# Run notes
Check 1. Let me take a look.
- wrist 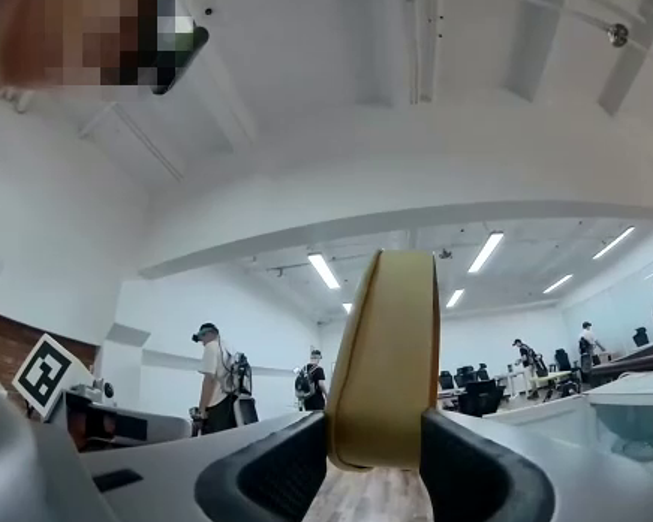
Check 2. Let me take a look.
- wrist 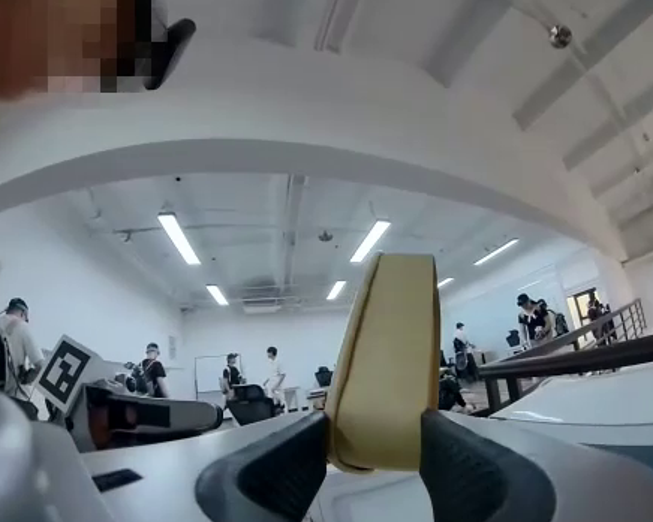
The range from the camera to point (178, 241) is 2.7 meters.
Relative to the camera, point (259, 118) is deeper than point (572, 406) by 0.9 meters.
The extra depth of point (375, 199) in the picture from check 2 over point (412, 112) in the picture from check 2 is 2.2 meters.
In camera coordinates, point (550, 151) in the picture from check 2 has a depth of 2.4 meters.
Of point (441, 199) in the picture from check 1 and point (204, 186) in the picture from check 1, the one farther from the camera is point (204, 186) in the picture from check 1.
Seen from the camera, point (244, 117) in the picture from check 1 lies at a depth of 2.0 meters.
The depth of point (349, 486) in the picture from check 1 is 1.7 meters.
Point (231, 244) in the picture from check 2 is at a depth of 4.2 meters.
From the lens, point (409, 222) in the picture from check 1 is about 1.5 meters away.
